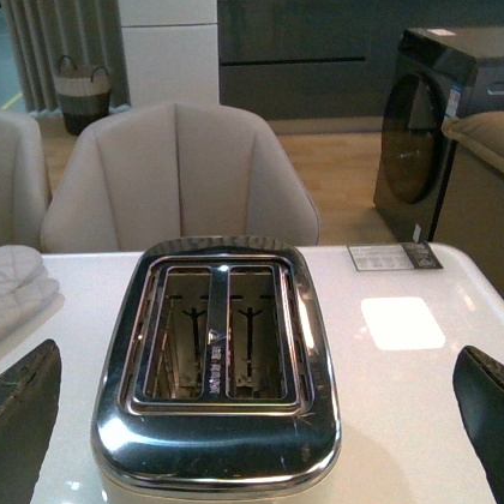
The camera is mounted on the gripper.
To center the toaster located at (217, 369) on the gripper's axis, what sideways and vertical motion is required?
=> left by 8mm, down by 152mm
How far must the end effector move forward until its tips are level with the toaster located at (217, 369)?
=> 156mm
